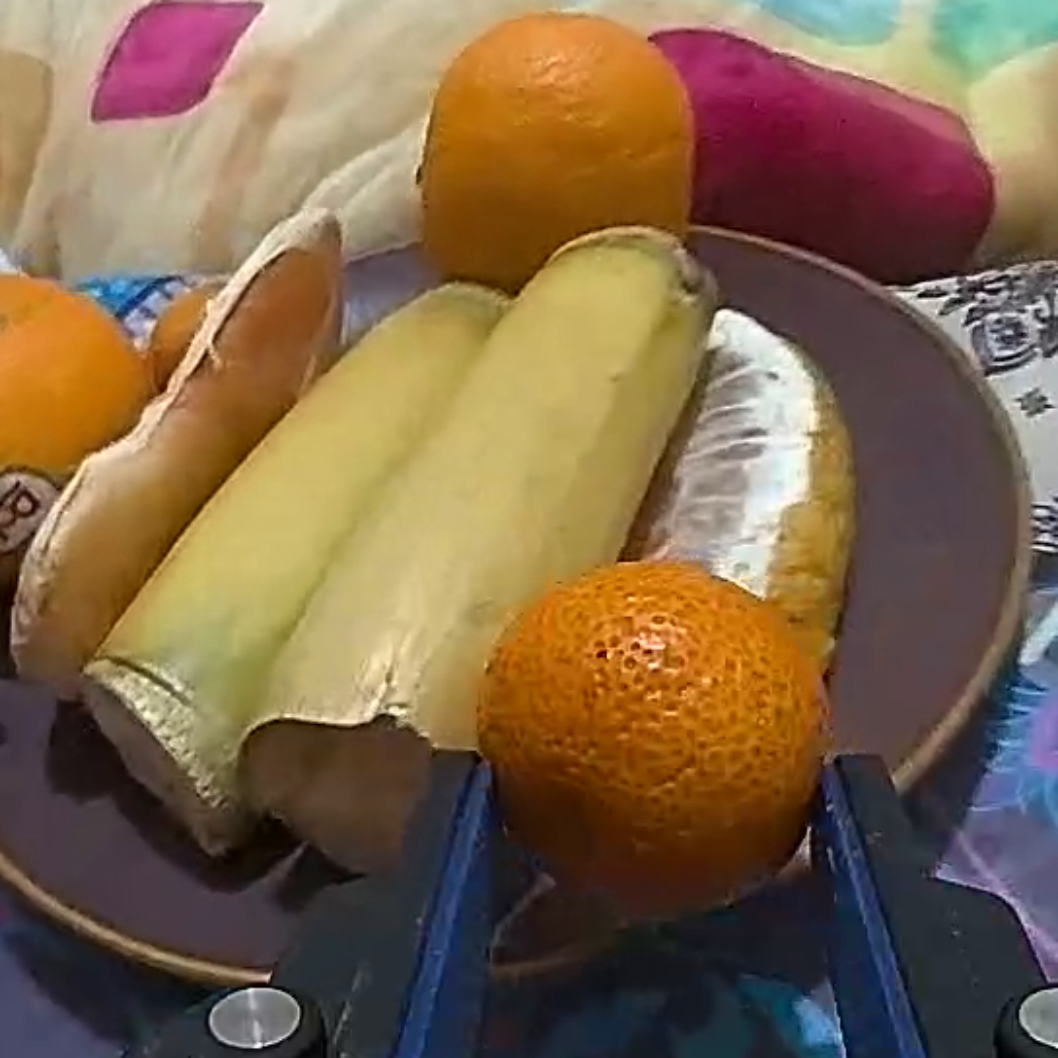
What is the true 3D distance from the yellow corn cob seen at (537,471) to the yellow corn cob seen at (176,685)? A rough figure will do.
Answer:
6 centimeters
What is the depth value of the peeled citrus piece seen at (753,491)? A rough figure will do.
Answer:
18 centimeters
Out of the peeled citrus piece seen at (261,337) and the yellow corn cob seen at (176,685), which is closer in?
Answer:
the yellow corn cob
